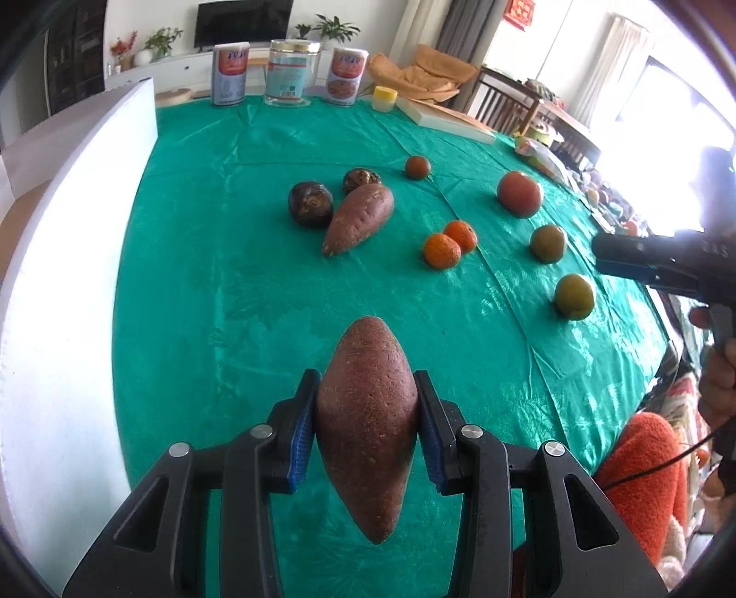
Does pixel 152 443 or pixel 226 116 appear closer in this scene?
pixel 152 443

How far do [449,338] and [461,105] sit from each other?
104.39 inches

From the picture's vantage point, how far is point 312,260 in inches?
8.10

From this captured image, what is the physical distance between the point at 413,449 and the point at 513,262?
0.807 ft

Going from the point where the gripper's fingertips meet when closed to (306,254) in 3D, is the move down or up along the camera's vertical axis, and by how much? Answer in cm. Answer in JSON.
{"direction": "up", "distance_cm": 7.2}

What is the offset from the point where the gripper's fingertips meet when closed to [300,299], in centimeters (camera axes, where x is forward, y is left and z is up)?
(5.4, 4.2, 3.8)

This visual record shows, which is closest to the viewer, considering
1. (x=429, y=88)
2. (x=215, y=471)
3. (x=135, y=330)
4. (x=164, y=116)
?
(x=215, y=471)

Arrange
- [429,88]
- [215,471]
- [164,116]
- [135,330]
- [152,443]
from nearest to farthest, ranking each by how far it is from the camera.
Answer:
[215,471] → [152,443] → [135,330] → [164,116] → [429,88]

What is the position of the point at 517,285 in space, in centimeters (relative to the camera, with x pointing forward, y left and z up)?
(25.1, -15.1, 1.9)

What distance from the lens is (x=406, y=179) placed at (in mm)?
311

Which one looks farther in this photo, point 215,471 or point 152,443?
point 152,443

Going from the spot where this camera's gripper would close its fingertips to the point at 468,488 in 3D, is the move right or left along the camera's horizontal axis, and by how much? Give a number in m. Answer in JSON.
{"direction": "right", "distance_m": 0.027}

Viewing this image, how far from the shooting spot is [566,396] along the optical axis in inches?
7.50

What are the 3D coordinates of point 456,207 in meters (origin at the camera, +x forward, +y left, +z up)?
(0.303, -0.106, 0.113)

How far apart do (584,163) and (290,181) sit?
11.303 ft

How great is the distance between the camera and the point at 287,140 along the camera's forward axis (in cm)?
30.7

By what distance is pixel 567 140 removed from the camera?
2.202 metres

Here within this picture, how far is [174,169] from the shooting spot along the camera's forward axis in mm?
234

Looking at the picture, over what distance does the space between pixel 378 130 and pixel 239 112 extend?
0.228 metres

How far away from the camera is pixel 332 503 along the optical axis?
120 mm

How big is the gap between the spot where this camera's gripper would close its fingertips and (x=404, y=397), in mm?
37

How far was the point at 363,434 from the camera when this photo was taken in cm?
8.6

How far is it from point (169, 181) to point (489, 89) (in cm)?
251.5

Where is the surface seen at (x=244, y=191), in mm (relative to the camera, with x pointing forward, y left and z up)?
(234, 112, 106)

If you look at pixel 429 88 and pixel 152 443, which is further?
pixel 429 88

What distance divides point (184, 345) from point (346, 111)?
18.31 inches

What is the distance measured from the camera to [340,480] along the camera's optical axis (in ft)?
0.276
